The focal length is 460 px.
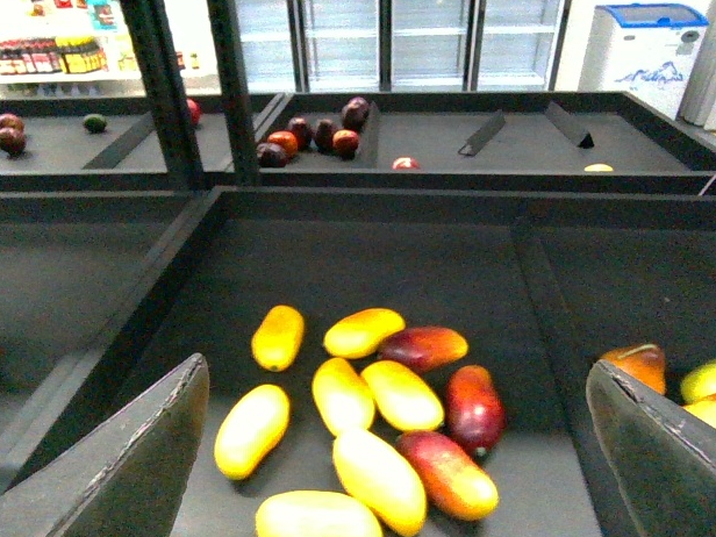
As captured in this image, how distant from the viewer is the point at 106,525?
67 mm

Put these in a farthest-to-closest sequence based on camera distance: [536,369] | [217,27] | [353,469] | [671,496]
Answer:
[217,27] → [536,369] → [353,469] → [671,496]

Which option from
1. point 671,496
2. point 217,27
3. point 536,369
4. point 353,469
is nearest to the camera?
point 671,496

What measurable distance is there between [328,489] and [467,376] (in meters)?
0.211

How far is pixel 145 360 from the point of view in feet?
2.159

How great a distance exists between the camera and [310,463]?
51.7 cm

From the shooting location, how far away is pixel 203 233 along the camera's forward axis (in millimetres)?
893

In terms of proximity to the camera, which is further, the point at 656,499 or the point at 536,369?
the point at 536,369

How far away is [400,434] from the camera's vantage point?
20.70 inches

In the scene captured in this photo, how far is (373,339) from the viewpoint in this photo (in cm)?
64.0

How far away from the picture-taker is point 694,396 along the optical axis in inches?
21.27

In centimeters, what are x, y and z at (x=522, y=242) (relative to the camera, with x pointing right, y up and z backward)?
(31.0, 4.9, -87.1)

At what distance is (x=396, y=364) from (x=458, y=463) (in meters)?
0.157

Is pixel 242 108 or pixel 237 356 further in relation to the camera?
pixel 242 108

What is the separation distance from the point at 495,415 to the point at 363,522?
0.189m

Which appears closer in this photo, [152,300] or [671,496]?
[671,496]

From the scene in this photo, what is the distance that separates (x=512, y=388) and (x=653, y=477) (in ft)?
1.819

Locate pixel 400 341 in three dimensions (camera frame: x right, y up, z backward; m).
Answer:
(0.056, -0.097, -0.615)

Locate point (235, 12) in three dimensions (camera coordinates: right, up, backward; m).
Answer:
(-0.227, 0.476, -0.855)

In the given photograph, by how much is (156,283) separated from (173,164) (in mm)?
331

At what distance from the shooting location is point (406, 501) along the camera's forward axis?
0.433 metres

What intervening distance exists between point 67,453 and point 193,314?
713 mm

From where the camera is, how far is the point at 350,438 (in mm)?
483
